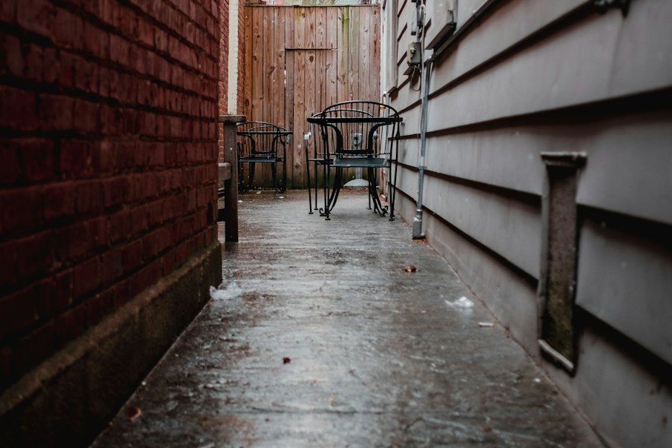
Question: Quick question, how long is the wooden post seen at x=233, y=178 in meters?
Answer: ~0.69 meters

